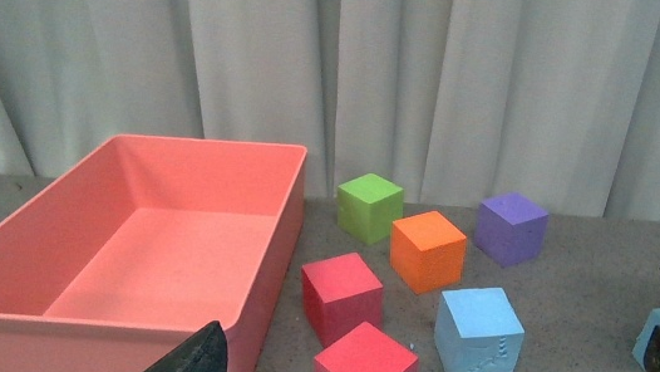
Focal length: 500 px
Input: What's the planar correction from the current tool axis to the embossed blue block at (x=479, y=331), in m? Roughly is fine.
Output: 0.07 metres to the right, then 0.20 metres down
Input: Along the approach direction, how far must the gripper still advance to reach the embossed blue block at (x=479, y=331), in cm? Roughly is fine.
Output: Around 25 centimetres
